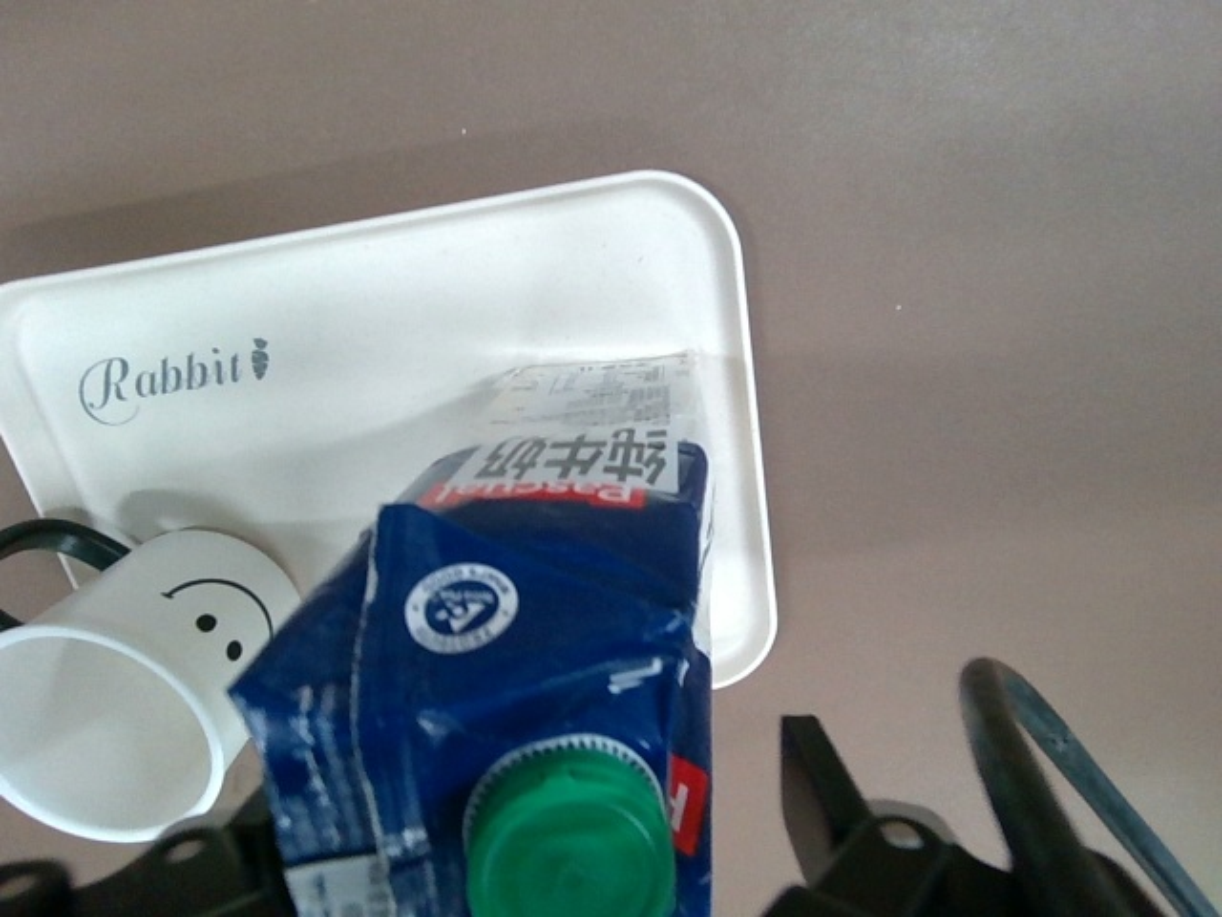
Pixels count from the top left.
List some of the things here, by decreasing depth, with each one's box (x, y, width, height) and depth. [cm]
- white tray: [0, 172, 775, 514]; 30.0 cm
- white mug: [0, 531, 298, 311]; 29.0 cm

